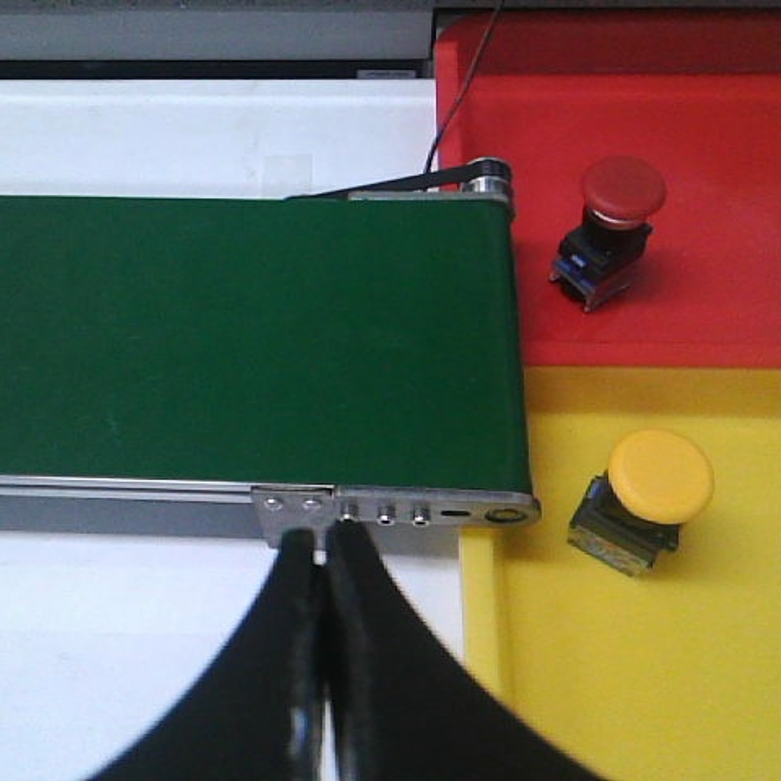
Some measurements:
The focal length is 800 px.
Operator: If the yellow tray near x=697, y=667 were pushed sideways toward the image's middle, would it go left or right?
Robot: left
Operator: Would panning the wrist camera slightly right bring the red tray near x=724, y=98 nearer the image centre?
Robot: yes
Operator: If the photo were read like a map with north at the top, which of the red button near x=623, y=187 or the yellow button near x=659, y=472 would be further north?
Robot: the red button
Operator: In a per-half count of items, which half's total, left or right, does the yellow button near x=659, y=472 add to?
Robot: right
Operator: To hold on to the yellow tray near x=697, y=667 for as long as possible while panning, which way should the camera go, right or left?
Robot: right
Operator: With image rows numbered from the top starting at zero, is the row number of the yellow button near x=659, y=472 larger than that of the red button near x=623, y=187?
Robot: yes
